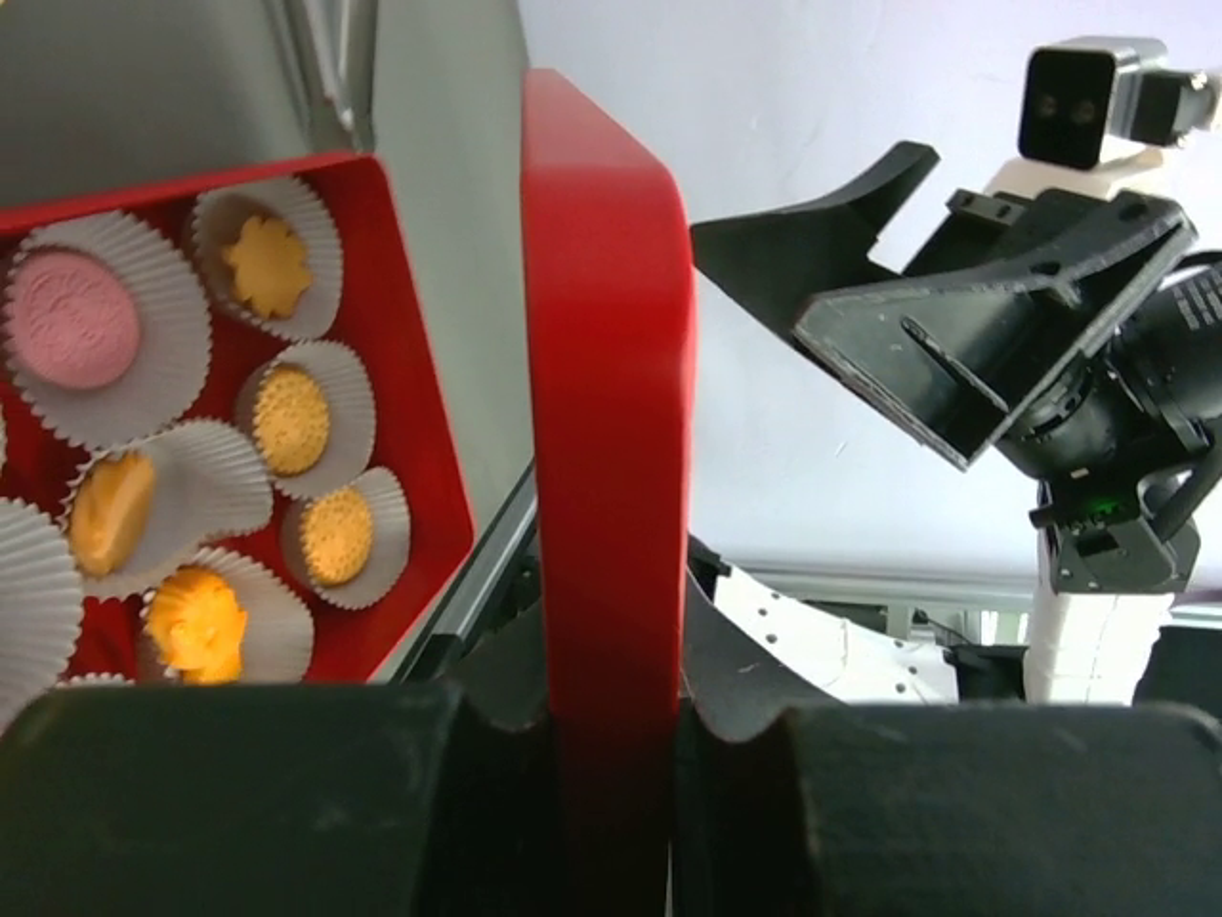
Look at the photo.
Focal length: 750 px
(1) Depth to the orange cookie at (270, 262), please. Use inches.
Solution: roughly 12.4 in
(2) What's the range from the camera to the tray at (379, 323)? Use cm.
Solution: roughly 35.1 cm
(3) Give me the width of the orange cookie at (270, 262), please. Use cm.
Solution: roughly 3.5 cm
